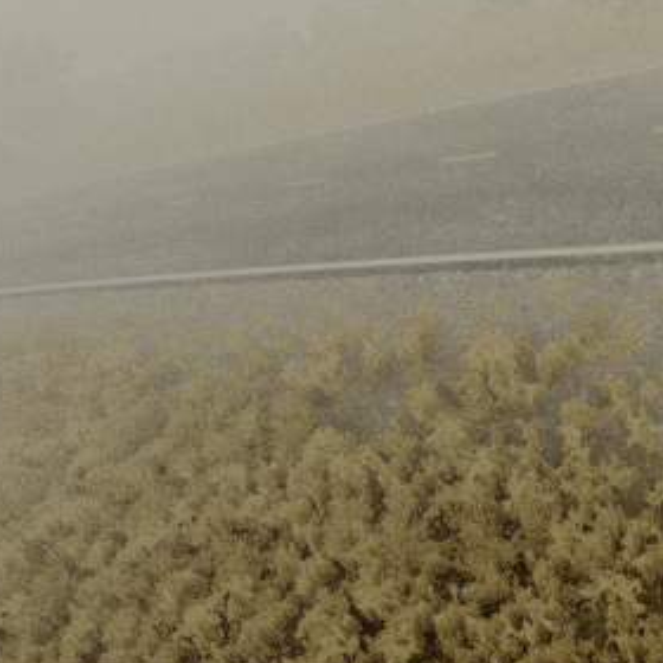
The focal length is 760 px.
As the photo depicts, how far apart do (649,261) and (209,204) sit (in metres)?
13.7

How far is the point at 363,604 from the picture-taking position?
8.62m

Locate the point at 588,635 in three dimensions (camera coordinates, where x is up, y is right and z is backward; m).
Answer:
(-2.68, 2.39, -7.38)

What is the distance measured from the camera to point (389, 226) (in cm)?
1518

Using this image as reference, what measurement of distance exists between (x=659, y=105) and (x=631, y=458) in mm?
8581

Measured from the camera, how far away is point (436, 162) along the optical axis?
54.4 feet

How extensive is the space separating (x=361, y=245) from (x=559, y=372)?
20.5ft

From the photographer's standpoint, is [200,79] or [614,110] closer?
[614,110]

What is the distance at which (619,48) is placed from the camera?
18.1 m

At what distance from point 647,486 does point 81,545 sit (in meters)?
7.66

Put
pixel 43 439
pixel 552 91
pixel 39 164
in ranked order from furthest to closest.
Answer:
pixel 39 164 > pixel 552 91 > pixel 43 439

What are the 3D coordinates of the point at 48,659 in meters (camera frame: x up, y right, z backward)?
(-3.52, -3.07, -10.33)

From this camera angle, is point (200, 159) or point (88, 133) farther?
point (88, 133)

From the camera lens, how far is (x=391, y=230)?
14973mm

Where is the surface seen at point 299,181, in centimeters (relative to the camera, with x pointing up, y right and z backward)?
(398, -80, -1967)

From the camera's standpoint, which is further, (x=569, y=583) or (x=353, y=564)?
(x=353, y=564)

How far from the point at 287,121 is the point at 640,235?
17.7 metres

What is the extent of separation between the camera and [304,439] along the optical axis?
11.3 metres

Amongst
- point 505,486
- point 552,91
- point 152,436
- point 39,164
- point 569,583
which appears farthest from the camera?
point 39,164

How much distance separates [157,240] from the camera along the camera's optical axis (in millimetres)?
20923

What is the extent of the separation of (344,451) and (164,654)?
9.41 ft
